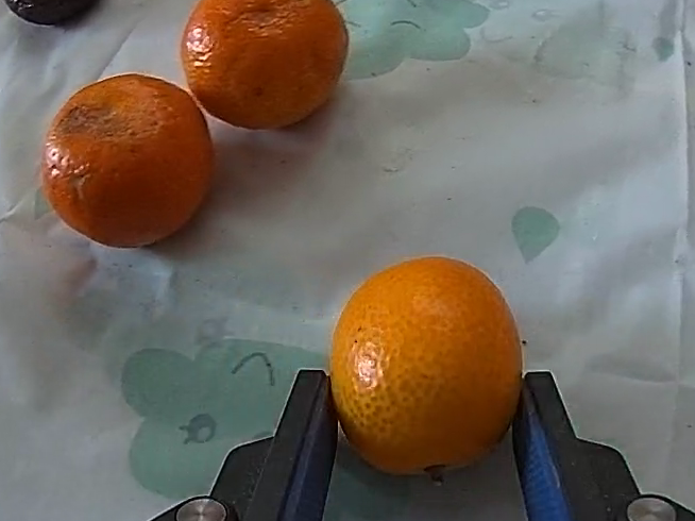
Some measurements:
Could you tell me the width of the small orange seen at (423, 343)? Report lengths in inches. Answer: 1.3 in.
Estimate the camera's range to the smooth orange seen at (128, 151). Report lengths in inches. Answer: 5.0 in.
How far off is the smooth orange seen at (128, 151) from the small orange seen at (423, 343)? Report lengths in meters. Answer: 0.075 m.
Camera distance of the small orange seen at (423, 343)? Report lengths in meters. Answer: 0.106 m.
